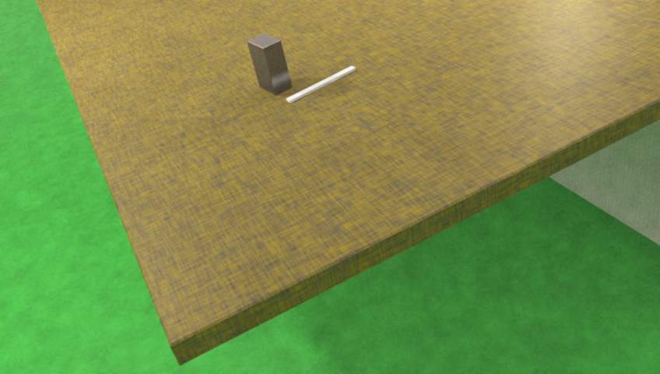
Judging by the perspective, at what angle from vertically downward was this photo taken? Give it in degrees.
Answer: 55
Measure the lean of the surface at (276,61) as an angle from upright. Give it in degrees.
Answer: 0
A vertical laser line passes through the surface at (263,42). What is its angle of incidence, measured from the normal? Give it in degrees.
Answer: 0
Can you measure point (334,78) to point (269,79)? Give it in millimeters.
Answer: 92
